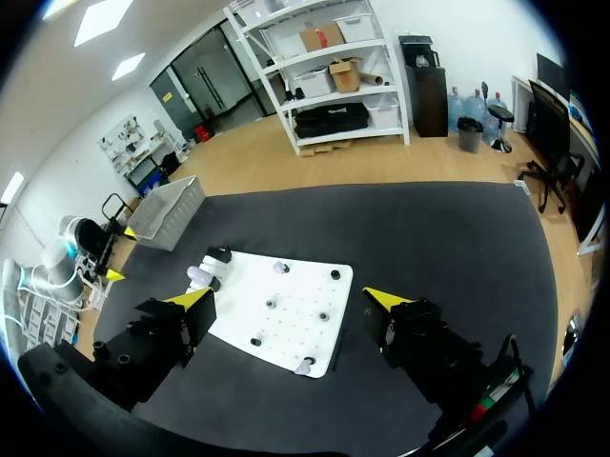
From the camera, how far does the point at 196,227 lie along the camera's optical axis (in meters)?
0.509

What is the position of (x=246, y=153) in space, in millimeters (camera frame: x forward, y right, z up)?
(2693, -668, 961)

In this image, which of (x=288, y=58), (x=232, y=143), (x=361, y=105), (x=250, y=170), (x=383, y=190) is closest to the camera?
(x=383, y=190)

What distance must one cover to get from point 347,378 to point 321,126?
6.686ft

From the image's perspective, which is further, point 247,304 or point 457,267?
point 247,304

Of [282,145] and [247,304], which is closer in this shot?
[247,304]

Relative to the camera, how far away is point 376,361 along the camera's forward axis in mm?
179

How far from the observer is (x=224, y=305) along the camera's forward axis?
0.301 metres

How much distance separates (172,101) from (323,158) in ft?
14.424

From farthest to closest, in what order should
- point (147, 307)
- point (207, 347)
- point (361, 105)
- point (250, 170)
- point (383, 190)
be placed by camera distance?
point (250, 170) > point (361, 105) > point (383, 190) > point (207, 347) > point (147, 307)

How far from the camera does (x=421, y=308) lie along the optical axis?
0.211 ft

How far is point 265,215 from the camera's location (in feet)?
1.389

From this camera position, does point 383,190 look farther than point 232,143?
No

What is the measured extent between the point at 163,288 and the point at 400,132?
201.2 centimetres

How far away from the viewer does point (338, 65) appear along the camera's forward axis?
117.9 centimetres

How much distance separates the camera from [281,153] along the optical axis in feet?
7.509

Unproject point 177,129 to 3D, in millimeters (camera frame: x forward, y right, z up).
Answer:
(4284, -3050, 2419)

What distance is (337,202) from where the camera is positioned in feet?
1.217

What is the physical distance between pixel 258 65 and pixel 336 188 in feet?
5.474

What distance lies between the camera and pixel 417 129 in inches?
63.30

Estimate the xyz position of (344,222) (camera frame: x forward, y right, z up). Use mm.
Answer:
(335, 86, -1)

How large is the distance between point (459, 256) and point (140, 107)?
581.5 centimetres

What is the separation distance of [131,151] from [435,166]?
550.7 centimetres
